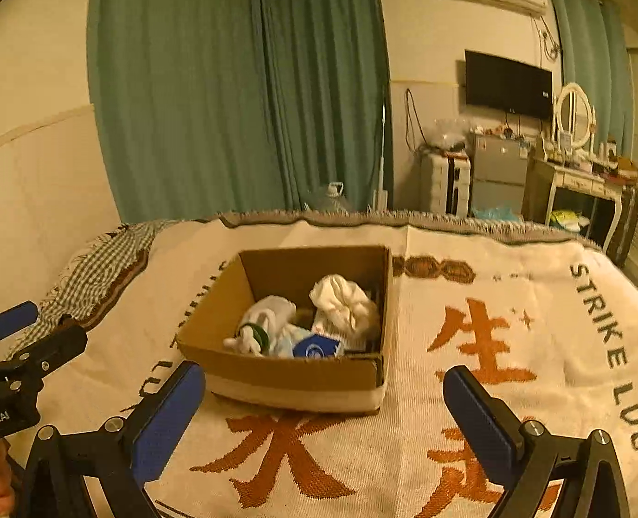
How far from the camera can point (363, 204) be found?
232.4 centimetres

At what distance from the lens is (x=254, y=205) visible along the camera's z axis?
1923mm

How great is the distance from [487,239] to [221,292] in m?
0.532

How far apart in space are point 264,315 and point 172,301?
26.8cm

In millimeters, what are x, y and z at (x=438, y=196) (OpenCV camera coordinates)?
(758, -410, 1688)

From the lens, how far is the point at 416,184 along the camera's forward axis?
6.777 ft

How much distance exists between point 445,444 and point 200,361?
0.894 ft

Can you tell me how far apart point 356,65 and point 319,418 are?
2262 mm

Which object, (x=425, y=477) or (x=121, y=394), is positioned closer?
(x=425, y=477)

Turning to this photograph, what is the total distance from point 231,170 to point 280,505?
1702 mm

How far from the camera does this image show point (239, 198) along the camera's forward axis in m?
1.723

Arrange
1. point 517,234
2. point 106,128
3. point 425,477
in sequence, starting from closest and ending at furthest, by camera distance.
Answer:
1. point 425,477
2. point 517,234
3. point 106,128

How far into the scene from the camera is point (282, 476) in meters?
0.223

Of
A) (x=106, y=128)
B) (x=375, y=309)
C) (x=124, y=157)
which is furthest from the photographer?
(x=124, y=157)

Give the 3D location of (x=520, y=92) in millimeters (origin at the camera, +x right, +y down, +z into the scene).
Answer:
(1440, -1255, 1427)

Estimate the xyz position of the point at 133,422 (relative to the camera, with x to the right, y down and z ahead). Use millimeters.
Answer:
(-54, 45, 59)

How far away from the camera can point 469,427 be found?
7.5 cm

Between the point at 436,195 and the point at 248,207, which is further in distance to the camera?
the point at 248,207

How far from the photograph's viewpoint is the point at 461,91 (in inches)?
64.31

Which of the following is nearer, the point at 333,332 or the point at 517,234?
the point at 333,332

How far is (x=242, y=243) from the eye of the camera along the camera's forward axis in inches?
25.04

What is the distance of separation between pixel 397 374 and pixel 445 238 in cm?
35.2

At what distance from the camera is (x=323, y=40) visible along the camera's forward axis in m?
1.733
